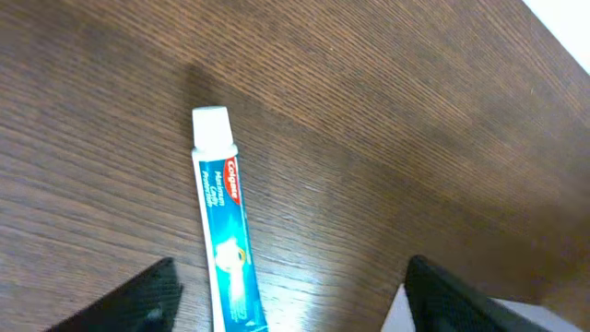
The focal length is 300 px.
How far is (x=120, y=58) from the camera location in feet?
0.450

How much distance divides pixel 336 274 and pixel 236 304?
7.3 cm

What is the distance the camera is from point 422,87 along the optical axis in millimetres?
196

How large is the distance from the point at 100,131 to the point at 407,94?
0.176 meters

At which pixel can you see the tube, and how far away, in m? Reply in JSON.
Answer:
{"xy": [221, 217], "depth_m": 0.153}

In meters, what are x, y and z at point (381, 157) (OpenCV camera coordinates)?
(0.056, -0.006, 0.197)

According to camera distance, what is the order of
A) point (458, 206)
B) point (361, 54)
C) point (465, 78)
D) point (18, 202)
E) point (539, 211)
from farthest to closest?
1. point (539, 211)
2. point (458, 206)
3. point (465, 78)
4. point (361, 54)
5. point (18, 202)

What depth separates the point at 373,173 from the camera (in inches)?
7.78

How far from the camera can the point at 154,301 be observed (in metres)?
0.079

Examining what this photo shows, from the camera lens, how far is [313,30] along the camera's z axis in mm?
165

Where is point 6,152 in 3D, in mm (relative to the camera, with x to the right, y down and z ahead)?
(-127, -6, 130)

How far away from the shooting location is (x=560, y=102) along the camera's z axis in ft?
0.808

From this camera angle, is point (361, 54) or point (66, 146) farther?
point (361, 54)

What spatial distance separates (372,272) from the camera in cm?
21.6

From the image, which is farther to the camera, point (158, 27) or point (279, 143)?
point (279, 143)

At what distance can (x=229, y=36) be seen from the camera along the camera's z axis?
15.1 cm

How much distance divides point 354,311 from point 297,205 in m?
0.099

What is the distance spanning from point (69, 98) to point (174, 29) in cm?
5.7
